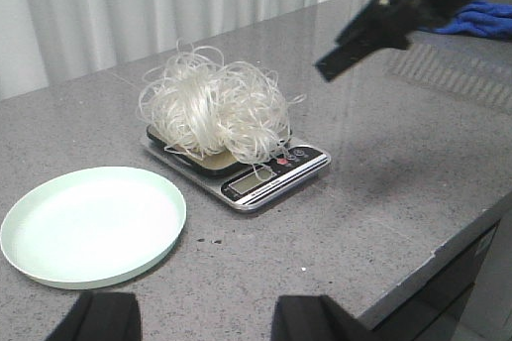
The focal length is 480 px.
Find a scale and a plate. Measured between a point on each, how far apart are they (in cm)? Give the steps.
Scale: pixel (231, 180), depth ≈ 52.7 cm
Plate: pixel (96, 225), depth ≈ 50.3 cm
Offset in the image plane ≈ 14.9 cm
Depth offset = 52.7 − 50.3 = 2.4 cm
Total distance = √(offset in the image plane² + depth offset²) = √(14.9² + 2.4²) = 15.1 cm
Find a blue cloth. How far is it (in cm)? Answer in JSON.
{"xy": [481, 19], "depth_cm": 88.2}
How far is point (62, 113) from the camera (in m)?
0.730
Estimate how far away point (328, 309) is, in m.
0.104
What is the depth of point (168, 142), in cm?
56.4
